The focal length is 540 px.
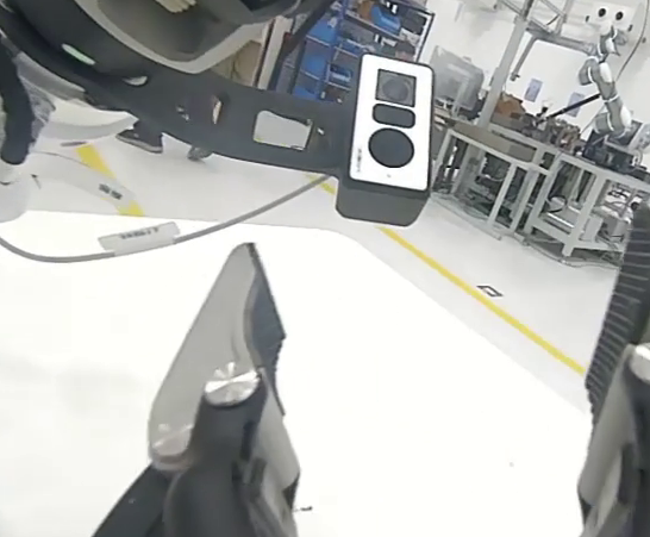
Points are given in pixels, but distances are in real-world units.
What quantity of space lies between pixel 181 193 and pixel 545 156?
9.236 ft

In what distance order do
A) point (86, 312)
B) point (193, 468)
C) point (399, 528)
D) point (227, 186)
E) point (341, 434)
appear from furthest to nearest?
point (227, 186)
point (86, 312)
point (341, 434)
point (399, 528)
point (193, 468)

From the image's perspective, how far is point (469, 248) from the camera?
3452 millimetres

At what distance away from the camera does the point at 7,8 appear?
0.18 metres

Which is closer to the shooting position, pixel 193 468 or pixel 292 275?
pixel 193 468

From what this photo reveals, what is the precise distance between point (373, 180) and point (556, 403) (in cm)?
49.8

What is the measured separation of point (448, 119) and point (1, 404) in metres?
4.07

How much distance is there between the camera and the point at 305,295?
26.43 inches

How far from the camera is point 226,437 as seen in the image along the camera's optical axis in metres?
0.09

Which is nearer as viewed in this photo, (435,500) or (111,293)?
(435,500)

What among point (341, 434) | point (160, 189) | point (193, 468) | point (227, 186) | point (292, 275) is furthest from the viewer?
point (227, 186)

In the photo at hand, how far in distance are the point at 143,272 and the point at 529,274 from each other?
311.4 cm

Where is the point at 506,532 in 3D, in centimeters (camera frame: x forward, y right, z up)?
(40.2, 14.3, -20.5)

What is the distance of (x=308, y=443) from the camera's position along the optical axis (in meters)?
0.45

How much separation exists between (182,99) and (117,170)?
9.290ft

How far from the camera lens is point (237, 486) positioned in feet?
0.26

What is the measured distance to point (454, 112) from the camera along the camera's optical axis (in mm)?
4189

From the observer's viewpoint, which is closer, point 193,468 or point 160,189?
point 193,468

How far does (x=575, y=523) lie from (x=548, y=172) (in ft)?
12.76

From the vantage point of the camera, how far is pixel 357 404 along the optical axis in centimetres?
50.7

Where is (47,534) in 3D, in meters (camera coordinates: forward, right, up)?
(0.344, -0.145, -0.144)

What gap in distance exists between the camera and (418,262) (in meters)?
2.98

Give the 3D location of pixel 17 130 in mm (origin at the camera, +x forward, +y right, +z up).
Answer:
(164, -80, 38)
